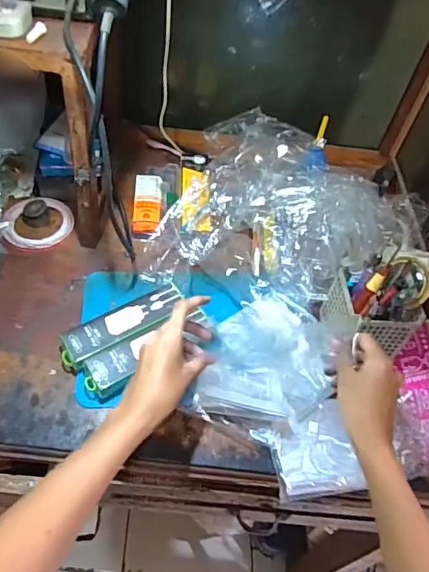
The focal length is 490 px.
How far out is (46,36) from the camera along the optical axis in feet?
1.549

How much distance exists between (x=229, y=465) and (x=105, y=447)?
0.577ft

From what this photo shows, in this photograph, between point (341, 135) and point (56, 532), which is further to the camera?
point (341, 135)

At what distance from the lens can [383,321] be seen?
0.564 meters

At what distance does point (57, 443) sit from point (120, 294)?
0.680ft

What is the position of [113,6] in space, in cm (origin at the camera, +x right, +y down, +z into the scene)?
(-9.2, -25.6, 42.3)

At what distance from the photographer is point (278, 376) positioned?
1.938ft

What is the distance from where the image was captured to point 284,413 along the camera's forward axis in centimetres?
57.0

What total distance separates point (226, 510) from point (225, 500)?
0.053 metres

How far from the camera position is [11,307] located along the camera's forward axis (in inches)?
24.38

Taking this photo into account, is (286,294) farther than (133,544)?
No

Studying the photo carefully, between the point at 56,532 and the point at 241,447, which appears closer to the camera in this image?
the point at 56,532

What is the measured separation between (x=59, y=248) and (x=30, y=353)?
6.59 inches

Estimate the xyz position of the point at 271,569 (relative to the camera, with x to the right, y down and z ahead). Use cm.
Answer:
(12.5, 63.0, 115.9)

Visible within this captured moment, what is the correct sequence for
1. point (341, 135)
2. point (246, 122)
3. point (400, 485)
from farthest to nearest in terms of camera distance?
point (341, 135) → point (246, 122) → point (400, 485)

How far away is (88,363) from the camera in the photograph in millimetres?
567

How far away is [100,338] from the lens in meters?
0.582

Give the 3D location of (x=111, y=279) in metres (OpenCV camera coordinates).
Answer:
(-0.143, -0.010, 0.667)

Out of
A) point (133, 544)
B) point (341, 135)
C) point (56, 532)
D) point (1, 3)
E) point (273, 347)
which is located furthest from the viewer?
point (133, 544)

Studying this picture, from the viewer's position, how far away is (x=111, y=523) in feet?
3.828

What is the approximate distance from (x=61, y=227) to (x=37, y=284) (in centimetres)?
10.4

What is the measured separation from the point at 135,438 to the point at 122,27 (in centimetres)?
59.5

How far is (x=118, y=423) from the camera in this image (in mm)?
439
